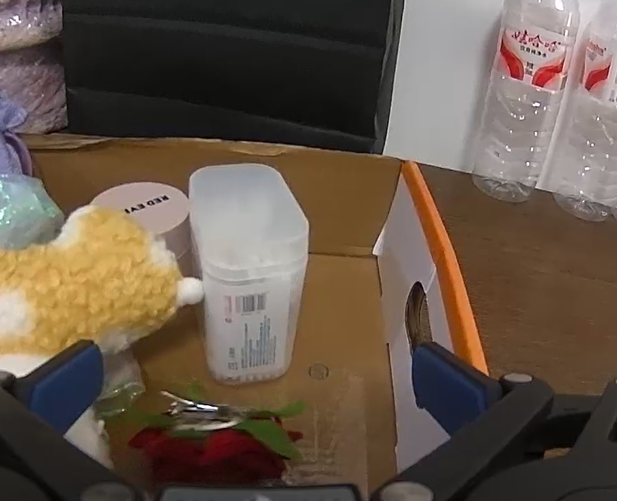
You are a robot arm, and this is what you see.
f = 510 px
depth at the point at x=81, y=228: 18.3 centimeters.
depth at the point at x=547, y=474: 6.0 centimeters.
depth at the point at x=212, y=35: 31.5 centimeters.
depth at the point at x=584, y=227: 39.5 centimeters.
